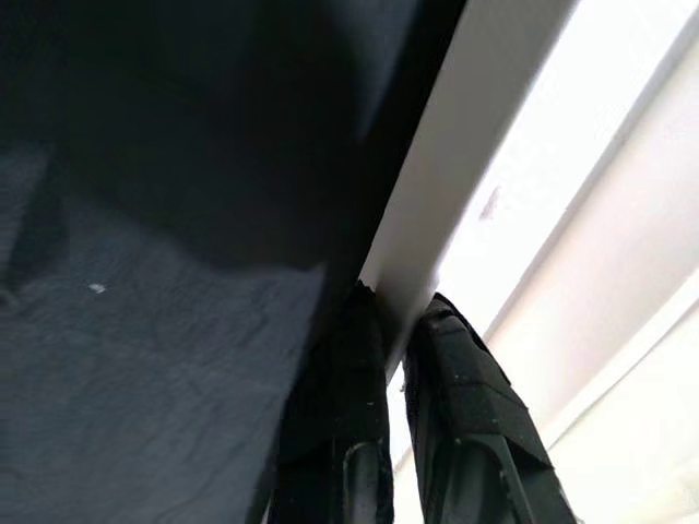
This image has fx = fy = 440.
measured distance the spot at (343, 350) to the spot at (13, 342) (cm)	10.4
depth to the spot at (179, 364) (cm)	14.1
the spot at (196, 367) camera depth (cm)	14.4
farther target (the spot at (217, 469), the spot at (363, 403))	spot at (217, 469)
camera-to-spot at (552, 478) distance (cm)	5.9
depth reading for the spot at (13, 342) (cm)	12.0
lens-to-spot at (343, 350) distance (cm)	7.2
